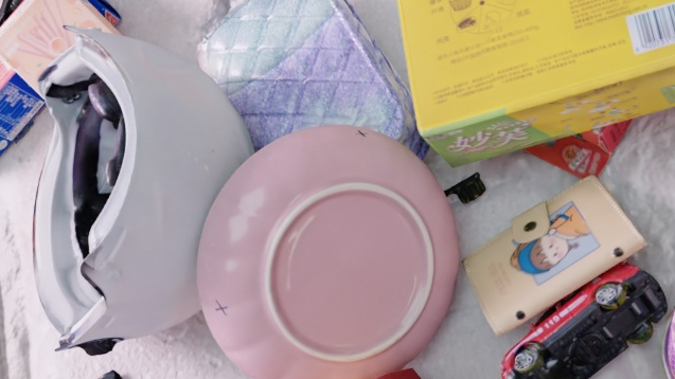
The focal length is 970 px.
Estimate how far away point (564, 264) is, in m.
0.656
